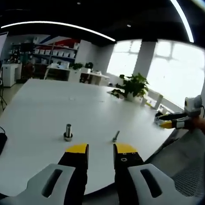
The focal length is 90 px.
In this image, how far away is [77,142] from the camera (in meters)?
0.31

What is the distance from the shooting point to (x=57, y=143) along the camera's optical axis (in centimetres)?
27.2

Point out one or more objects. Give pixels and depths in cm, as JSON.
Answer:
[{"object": "upright steel threaded stud", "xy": [68, 132], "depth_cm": 29.6}]

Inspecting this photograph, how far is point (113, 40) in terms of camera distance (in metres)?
3.79

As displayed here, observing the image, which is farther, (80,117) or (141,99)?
(141,99)

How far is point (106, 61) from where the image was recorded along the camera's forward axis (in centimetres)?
446.9

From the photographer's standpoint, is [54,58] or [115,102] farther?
[54,58]

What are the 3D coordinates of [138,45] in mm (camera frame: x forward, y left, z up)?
(2769, -1423, 2190)

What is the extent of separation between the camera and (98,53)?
5258mm

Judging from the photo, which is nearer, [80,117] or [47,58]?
[80,117]

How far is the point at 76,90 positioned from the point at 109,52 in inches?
172.68

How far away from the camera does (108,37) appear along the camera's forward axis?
3.54 meters

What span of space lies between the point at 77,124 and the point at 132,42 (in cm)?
395.1

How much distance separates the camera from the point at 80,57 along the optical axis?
4884 millimetres

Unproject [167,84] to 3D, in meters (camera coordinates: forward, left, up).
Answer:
(1.950, -1.749, 0.481)

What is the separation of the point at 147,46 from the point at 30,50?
4.50 m

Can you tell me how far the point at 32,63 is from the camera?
3.34m

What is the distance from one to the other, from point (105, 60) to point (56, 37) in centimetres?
337.8
